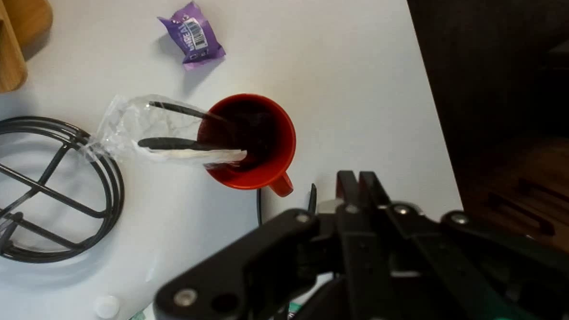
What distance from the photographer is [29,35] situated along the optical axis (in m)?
0.346

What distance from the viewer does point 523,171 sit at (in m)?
1.180

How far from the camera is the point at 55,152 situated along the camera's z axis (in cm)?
38.7

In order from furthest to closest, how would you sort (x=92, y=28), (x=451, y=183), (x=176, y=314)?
(x=451, y=183) → (x=92, y=28) → (x=176, y=314)

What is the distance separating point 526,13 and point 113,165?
1559 mm

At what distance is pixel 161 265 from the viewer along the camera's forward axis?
0.448 metres

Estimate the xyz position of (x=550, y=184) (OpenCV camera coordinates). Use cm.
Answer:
(81.1, 7.5, 106.1)

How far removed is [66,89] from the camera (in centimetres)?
37.6

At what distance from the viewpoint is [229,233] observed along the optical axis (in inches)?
17.71

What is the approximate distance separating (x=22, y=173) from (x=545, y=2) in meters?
1.703

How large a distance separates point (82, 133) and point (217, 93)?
0.150 meters

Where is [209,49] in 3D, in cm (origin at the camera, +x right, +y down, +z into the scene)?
(-7.9, -11.7, 37.4)

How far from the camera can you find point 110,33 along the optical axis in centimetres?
36.8

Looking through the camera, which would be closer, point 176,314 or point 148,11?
point 176,314

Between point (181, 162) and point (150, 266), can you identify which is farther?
point (150, 266)

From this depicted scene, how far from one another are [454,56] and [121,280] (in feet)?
4.438

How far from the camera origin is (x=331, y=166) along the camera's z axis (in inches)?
17.62

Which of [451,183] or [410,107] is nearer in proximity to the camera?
[410,107]

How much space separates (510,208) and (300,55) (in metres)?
0.949

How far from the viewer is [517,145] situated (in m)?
1.352

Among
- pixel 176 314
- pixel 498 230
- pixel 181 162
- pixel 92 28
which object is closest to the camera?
pixel 176 314

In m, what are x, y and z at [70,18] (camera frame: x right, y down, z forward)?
(-0.216, -0.142, 0.359)

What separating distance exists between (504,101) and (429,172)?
1.192 meters
